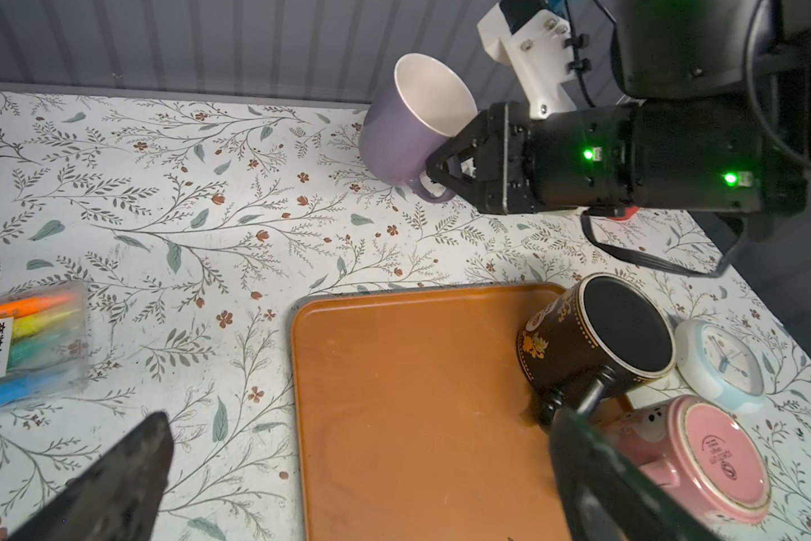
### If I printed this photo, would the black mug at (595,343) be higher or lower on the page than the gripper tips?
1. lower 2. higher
2. higher

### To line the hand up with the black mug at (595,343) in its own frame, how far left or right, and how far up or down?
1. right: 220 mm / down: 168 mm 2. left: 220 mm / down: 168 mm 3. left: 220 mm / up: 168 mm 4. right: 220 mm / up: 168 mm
1. right: 220 mm / down: 168 mm

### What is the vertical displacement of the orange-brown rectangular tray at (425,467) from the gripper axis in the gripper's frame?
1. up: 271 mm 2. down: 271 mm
2. down: 271 mm

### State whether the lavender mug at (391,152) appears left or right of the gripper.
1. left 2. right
2. right

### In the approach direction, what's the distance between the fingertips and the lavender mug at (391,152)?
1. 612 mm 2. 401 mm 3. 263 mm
3. 263 mm

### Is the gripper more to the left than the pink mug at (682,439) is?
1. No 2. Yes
2. Yes

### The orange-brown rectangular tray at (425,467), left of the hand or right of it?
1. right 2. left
1. right

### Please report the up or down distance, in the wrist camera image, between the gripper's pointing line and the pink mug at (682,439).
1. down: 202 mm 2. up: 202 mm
1. down: 202 mm

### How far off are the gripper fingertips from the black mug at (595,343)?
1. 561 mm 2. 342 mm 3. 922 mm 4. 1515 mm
2. 342 mm

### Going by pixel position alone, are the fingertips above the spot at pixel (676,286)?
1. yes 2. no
2. no

